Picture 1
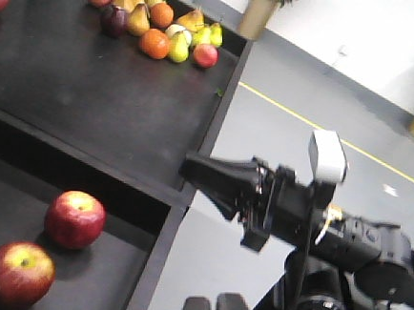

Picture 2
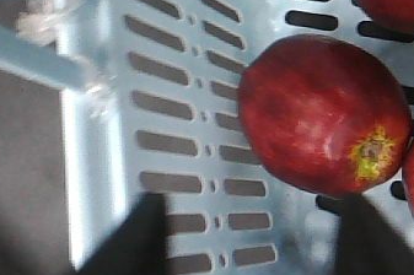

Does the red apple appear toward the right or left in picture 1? left
